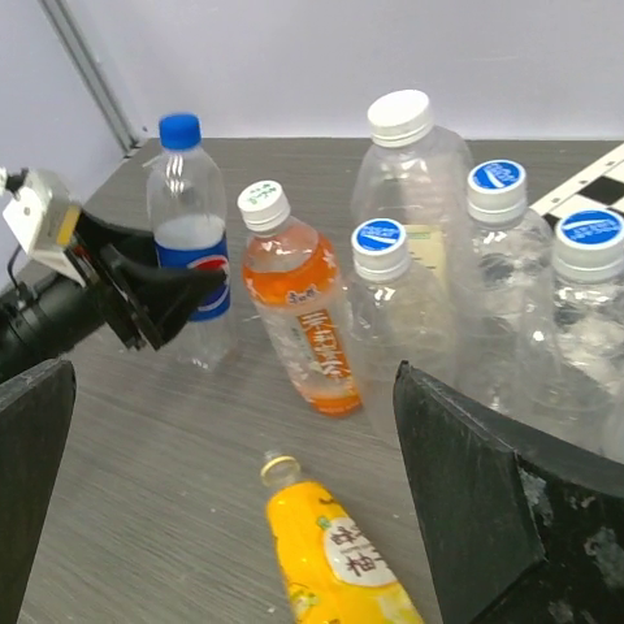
- Could you check if the blue cap near (178,129) is to the left or right of the yellow label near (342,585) in this image?
- Left
- Toward the blue cap near (178,129): must the bottle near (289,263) shift left or right in the frame?
- Left
- Using the bottle as the origin, is the yellow label up or down along the image's vertical axis?
- Down
- Say the robot moves its gripper 15 centimetres forward in the direction it's pointing. Would the fingertips end up past where they'd be level with the blue cap near (178,129)? Reply YES or NO.
- NO
- For moving the blue cap near (178,129) to the yellow label, state the direction in the image: up or down.
- Down
